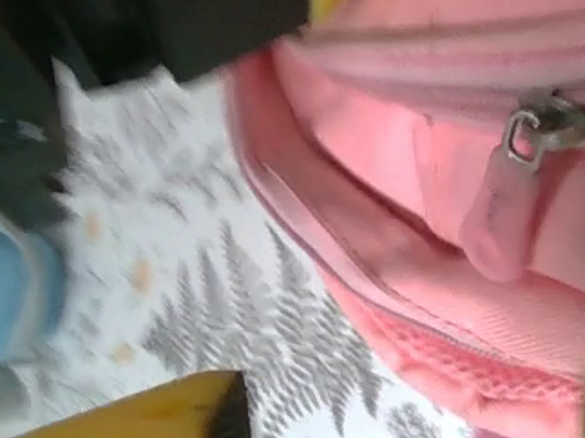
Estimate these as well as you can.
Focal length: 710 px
Question: As seen in the photo, which lies farther from the camera: the surface at column 388, row 127 or the surface at column 524, row 133?
Answer: The surface at column 388, row 127

Question: Depth comparison between the surface at column 495, row 344 and the surface at column 326, row 198: which is farther?
Answer: The surface at column 326, row 198

Question: what depth is the surface at column 28, row 143 at
Use mm.
Answer: 129 millimeters

Question: What depth would a depth sensor at the camera report for the surface at column 448, row 234 in mm?
Answer: 161 millimeters

Question: Camera-to-surface at column 169, row 9 range in mm?
Answer: 137 millimeters

Question: So how far is the surface at column 169, row 9 from the surface at column 448, row 234 in mm?
Answer: 77 millimeters

